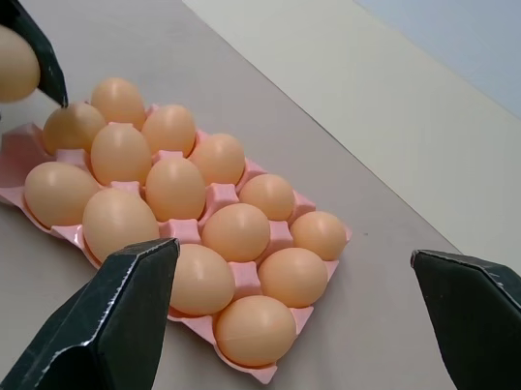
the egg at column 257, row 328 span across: 4.4 cm
